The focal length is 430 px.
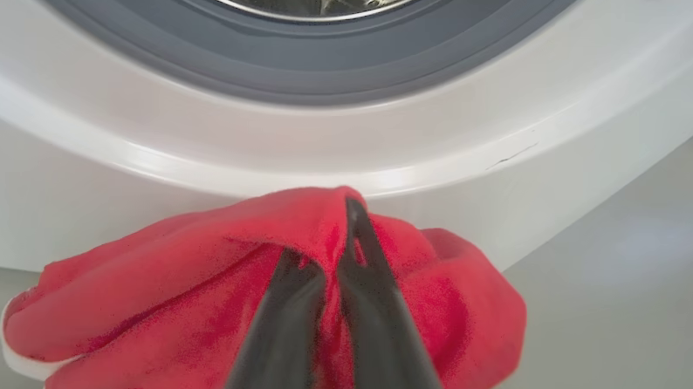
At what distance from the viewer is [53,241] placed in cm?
35.7

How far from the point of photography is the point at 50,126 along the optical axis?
0.249m

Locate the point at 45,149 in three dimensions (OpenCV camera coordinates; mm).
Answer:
(-190, -28, 259)

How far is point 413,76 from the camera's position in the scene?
9.72 inches

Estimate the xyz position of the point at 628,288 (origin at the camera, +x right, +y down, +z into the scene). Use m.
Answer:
(0.451, 0.149, 0.707)

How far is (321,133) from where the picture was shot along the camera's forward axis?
0.939ft

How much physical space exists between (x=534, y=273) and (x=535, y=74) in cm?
47.0

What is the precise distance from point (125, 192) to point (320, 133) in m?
0.146

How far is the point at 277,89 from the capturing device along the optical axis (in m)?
0.250

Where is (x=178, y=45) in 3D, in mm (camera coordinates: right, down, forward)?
(-92, -81, 221)

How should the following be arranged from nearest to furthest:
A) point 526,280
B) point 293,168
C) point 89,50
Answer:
point 89,50, point 293,168, point 526,280

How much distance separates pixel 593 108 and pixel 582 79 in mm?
20

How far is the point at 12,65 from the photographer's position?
0.222 meters

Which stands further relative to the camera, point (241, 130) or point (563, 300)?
point (563, 300)

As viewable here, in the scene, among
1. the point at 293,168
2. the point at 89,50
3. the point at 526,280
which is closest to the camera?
the point at 89,50

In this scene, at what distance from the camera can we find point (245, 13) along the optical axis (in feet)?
0.915

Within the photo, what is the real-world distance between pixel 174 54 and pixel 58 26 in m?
0.060

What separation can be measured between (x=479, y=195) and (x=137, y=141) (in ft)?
0.803

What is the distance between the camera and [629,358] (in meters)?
0.623

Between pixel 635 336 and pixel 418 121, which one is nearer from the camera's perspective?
pixel 418 121

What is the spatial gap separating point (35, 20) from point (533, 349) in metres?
0.612

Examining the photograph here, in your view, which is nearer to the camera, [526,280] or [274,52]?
[274,52]

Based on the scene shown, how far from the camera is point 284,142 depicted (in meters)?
0.292
